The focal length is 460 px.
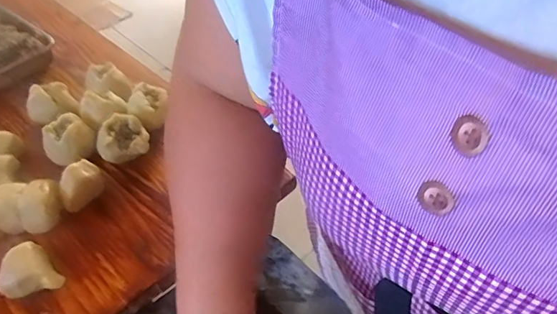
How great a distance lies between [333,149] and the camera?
0.248m

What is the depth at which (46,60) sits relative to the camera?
912 millimetres

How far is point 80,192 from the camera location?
644 mm

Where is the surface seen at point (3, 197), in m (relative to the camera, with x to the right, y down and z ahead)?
(-0.368, 0.054, 0.625)

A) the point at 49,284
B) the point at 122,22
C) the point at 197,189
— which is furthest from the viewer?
the point at 122,22

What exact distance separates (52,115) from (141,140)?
7.69 inches

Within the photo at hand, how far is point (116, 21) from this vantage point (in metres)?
2.622

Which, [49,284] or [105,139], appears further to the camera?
[105,139]

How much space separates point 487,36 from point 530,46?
0.71 inches

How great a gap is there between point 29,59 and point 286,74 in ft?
2.566

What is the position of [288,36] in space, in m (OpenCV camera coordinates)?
(0.005, -0.067, 0.256)

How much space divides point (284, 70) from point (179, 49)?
15.2cm

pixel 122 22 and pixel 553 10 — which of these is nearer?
pixel 553 10

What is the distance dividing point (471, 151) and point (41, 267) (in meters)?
0.540

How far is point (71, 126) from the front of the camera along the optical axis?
0.694 meters

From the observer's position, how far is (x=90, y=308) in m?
0.557

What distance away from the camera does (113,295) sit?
56.7 cm

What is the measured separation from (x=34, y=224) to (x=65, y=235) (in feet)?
0.141

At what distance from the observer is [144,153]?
70.7 cm

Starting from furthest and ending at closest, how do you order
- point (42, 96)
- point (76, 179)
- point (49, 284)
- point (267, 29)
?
point (42, 96) > point (76, 179) > point (49, 284) > point (267, 29)

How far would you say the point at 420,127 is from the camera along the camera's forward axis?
226 millimetres

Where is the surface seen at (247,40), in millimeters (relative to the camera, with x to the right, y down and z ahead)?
(-19, -73, 288)

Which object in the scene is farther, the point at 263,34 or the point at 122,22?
the point at 122,22
